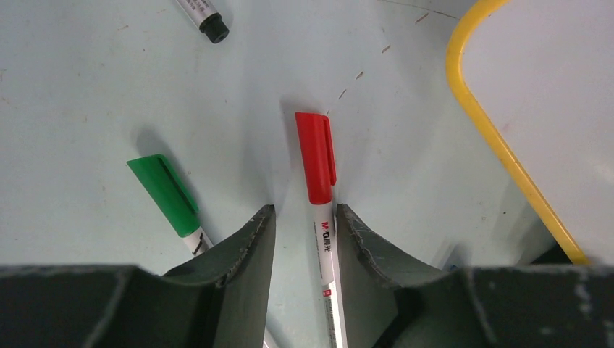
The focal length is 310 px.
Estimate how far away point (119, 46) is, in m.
0.13
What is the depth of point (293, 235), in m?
0.15
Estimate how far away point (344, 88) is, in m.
0.14
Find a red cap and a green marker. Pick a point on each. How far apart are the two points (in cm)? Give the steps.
Red cap: pixel (312, 122), depth: about 13.3 cm
Green marker: pixel (152, 168), depth: about 13.7 cm
Offset across the image: about 7.3 cm
Depth offset = 13.7 - 13.3 = 0.4 cm
Total distance = sqrt(offset across the image^2 + depth offset^2) = sqrt(7.3^2 + 0.4^2) = 7.3 cm
